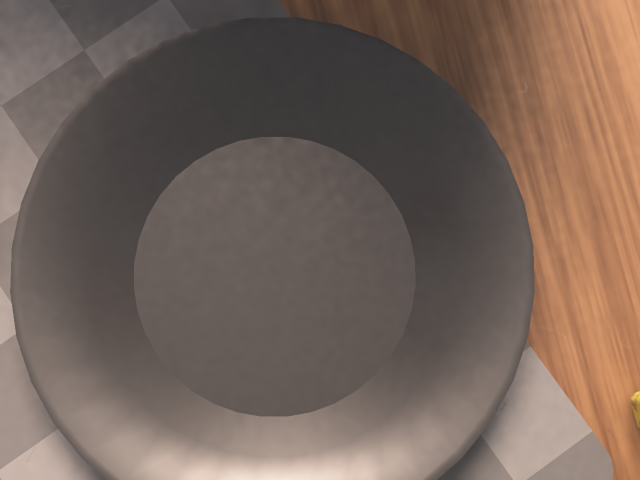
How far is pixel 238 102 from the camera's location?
1.131 ft

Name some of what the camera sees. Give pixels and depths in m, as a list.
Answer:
- plate (272,262): 0.344 m

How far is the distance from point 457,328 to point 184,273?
0.090 metres

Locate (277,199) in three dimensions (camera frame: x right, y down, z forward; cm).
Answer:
(-1.4, -1.3, 34.6)

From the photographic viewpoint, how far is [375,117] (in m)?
0.343

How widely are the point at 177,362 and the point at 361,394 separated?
0.060 m

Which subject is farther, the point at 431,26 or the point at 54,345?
the point at 431,26

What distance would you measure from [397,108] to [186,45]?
7.1cm

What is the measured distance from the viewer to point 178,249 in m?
0.344

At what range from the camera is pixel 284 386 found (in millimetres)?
338

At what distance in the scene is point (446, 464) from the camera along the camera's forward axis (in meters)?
0.320

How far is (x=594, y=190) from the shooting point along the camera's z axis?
354mm

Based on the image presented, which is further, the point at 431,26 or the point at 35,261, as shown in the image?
the point at 431,26

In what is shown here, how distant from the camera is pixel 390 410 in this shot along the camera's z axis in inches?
13.07

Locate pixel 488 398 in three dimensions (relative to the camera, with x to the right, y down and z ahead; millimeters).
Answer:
(52, 49, 323)

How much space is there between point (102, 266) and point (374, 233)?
8.8cm

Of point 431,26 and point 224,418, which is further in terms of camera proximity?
point 431,26

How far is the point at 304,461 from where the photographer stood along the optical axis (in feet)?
1.077
